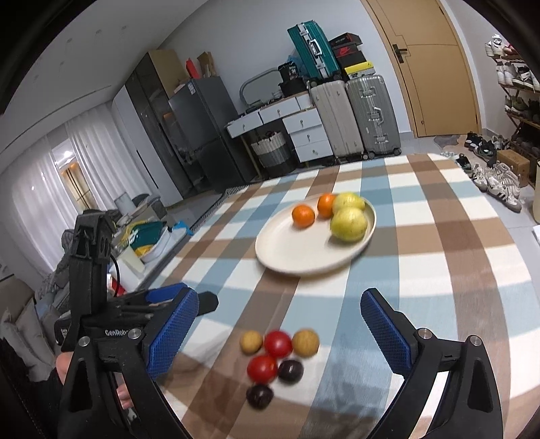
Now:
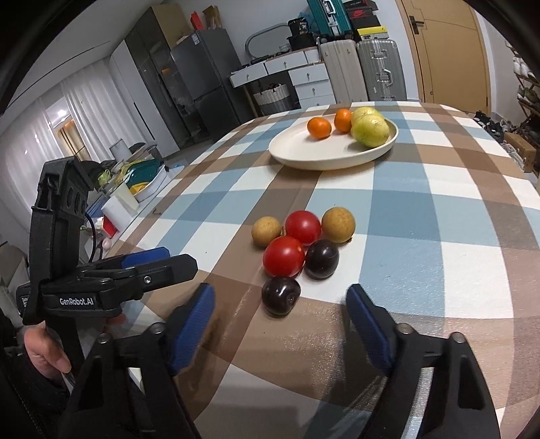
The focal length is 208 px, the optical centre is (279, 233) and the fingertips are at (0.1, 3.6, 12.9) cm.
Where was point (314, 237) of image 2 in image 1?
[285, 354]
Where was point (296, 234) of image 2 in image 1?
[272, 352]
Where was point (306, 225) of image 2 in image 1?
[279, 345]
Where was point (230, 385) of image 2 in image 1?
out of view
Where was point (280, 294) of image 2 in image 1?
[258, 397]
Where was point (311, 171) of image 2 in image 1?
[291, 277]
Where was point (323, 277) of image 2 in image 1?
[292, 382]
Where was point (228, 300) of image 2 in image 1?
[225, 389]
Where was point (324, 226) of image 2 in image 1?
[293, 346]
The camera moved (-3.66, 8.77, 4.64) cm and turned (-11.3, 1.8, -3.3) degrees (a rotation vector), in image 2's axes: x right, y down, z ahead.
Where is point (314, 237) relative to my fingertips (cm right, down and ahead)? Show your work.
In image 1: (285, 354)
Lens distortion: too large to triangulate
Estimated depth ≈ 18.0 cm
Right of the camera = (x - centre x) · depth / focal length = (314 - 279) · 18.0 / 208 = 3.0 cm
Down from the camera = (y - centre y) · depth / focal length = (237 - 233) · 18.0 / 208 = 0.3 cm
From the fingertips = (right, down, depth) - fingertips = (3.0, 0.3, 18.0) - (0.1, 3.6, 12.9) = (2.9, -3.3, 5.1) cm
Between the fingers? no
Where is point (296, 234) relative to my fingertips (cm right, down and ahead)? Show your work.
In image 1: (272, 352)
Lens distortion: too large to triangulate
Estimated depth ≈ 18.0 cm
Right of the camera = (x - centre x) · depth / focal length = (296 - 279) · 18.0 / 208 = 1.5 cm
Down from the camera = (y - centre y) · depth / focal length = (234 - 233) · 18.0 / 208 = 0.1 cm
From the fingertips = (right, down, depth) - fingertips = (1.5, 0.1, 18.0) - (0.1, 3.6, 12.9) = (1.4, -3.5, 5.1) cm
Between the fingers? no
